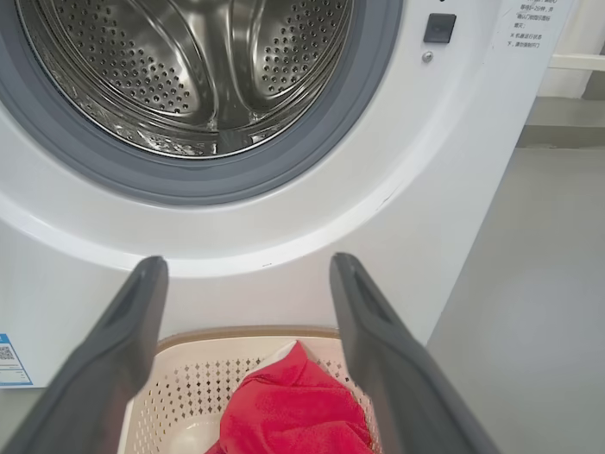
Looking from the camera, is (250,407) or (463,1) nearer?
(463,1)

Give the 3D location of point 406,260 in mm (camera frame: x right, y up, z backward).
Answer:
(114, -37, -481)

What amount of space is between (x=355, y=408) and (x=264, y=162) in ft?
0.903

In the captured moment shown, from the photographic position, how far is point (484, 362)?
27.82 inches

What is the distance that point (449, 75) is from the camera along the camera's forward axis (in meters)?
0.382

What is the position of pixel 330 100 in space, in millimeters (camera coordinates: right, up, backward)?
(26, 119, -399)

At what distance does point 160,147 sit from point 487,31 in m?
0.308

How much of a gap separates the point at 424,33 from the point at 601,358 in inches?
27.44

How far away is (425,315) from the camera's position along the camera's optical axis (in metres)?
0.538

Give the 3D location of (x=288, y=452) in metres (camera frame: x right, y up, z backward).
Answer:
(-0.014, -0.228, -0.420)

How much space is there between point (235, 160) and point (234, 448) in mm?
305

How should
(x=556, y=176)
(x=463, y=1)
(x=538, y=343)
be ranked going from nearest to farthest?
(x=463, y=1), (x=538, y=343), (x=556, y=176)

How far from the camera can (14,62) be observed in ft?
1.036

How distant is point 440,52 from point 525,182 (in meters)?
1.003

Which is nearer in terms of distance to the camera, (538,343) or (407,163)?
(407,163)

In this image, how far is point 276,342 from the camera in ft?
1.737

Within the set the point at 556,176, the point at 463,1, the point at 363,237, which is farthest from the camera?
the point at 556,176

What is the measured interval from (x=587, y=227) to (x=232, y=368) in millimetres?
990

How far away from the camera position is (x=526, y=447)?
597 millimetres

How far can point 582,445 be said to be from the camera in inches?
24.28

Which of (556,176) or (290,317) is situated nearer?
(290,317)

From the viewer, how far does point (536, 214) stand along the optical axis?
3.641 ft

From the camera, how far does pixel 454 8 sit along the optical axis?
1.140 ft
